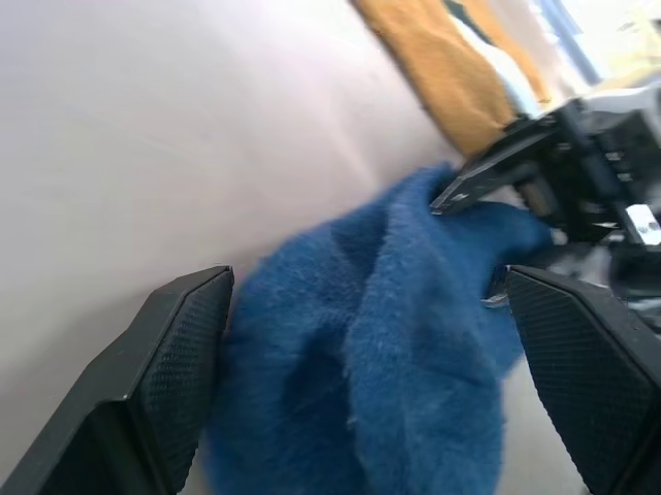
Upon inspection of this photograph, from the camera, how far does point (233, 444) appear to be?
0.083 metres

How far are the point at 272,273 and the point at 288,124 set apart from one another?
0.062 metres

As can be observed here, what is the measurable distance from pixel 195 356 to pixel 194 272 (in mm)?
24

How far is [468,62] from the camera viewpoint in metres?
0.246

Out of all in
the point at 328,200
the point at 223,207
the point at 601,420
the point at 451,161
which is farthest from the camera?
the point at 451,161

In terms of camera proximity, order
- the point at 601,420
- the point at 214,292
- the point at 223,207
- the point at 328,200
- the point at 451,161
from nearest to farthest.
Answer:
the point at 601,420 → the point at 214,292 → the point at 223,207 → the point at 328,200 → the point at 451,161

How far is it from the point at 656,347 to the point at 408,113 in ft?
0.547

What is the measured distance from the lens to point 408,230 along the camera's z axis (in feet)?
0.392

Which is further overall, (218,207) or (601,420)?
(218,207)

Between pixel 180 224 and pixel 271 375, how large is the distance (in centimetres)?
4.2

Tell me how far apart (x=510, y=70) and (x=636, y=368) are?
290 mm

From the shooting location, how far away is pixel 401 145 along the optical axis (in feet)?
0.608

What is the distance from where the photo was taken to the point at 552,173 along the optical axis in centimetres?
18.1

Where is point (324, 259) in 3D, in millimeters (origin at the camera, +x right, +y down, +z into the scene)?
(-2, 2, 110)

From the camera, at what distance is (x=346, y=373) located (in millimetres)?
93

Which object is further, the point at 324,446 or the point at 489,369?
the point at 489,369

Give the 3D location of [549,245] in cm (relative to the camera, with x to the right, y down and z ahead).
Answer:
(10.0, -0.3, 18.3)

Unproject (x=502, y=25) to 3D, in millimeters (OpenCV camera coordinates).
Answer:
(179, -239, 414)

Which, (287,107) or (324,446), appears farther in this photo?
(287,107)

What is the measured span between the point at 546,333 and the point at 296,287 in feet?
0.187

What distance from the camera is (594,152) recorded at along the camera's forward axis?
0.556 feet

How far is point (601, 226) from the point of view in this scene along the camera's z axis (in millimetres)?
174

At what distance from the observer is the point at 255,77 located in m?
0.138
